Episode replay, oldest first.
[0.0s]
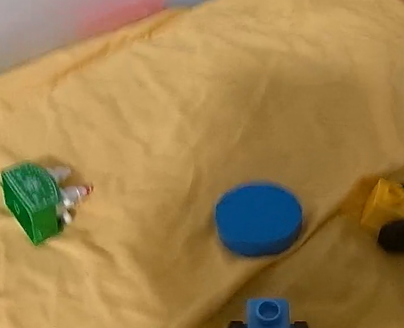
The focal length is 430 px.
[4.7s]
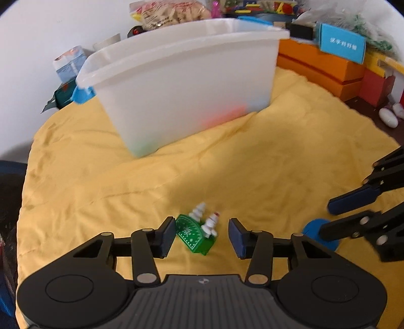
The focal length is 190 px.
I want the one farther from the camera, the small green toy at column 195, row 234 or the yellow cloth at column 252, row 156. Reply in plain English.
The more distant is the yellow cloth.
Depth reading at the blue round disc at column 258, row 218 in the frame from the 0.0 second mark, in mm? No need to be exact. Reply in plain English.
About 185mm from the camera.
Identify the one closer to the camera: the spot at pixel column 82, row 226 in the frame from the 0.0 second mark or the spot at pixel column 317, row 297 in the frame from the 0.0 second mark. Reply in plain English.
I'd say the spot at pixel column 317, row 297 in the frame from the 0.0 second mark.
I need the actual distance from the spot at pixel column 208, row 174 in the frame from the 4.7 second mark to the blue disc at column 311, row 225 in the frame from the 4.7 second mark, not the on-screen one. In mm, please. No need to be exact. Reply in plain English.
About 122mm, straight-line.
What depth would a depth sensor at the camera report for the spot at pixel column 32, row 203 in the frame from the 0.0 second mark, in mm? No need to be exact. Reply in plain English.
Roughly 181mm from the viewpoint.
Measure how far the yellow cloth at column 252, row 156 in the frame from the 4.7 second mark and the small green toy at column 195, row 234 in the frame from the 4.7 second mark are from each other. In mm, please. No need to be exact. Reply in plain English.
116mm or so.
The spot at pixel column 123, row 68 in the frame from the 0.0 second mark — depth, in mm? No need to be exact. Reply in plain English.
Close to 271mm.
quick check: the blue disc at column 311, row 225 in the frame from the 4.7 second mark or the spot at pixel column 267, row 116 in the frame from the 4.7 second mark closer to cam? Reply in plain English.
That's the blue disc at column 311, row 225 in the frame from the 4.7 second mark.
